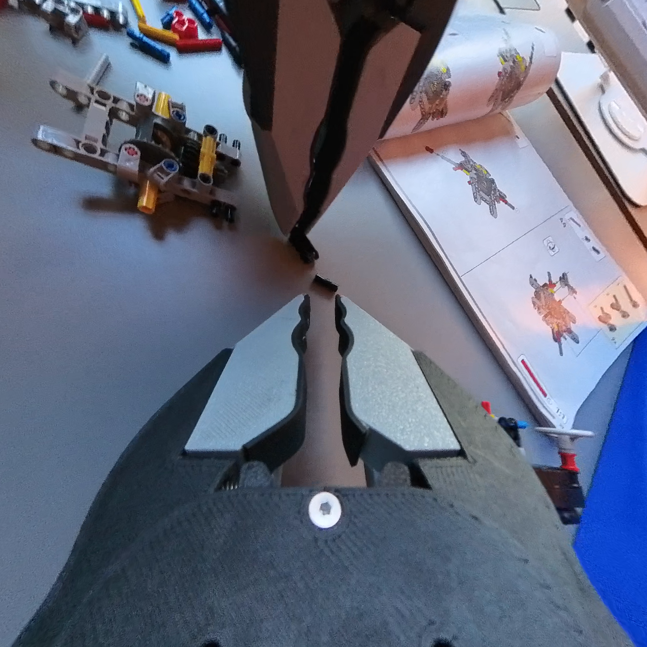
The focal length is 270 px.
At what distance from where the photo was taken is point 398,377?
0.085 meters

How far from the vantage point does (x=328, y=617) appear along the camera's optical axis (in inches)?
1.51

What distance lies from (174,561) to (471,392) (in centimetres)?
19.0

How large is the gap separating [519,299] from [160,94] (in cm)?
27.5

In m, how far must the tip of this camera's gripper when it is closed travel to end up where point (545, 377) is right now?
0.183

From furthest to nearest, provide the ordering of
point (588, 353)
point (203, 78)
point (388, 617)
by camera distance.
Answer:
point (588, 353), point (203, 78), point (388, 617)

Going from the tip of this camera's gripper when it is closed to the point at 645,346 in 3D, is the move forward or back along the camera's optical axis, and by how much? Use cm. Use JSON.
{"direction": "forward", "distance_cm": 8.9}

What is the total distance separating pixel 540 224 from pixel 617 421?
17.4cm

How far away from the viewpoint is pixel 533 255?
235 millimetres

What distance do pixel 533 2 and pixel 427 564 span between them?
2.104 feet

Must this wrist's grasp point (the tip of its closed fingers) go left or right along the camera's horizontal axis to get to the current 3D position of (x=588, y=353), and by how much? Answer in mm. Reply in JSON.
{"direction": "right", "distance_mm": 221}

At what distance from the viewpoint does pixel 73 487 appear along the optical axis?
113 millimetres

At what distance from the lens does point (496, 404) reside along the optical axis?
0.622 feet

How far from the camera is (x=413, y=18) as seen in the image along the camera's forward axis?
104 millimetres

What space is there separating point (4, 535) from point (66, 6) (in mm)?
268

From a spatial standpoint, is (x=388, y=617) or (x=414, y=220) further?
(x=414, y=220)

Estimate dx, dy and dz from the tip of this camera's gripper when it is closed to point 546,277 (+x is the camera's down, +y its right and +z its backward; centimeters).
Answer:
(-2.5, 19.2, -8.1)

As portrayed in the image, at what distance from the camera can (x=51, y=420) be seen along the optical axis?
116mm

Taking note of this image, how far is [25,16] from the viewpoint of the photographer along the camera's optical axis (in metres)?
0.154

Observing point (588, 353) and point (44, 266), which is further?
point (588, 353)

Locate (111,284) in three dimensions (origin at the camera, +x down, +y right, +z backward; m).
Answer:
(-0.019, -0.106, -0.135)

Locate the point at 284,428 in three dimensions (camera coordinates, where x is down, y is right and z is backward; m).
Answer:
(0.027, -0.010, -0.069)

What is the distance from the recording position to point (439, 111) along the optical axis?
0.203 metres

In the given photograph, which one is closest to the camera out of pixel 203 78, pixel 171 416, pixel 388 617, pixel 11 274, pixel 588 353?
pixel 388 617

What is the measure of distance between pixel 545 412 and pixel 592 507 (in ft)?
0.223

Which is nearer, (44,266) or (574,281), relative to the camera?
(44,266)

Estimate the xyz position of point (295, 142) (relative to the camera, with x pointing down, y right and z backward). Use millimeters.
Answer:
(-77, -12, -115)
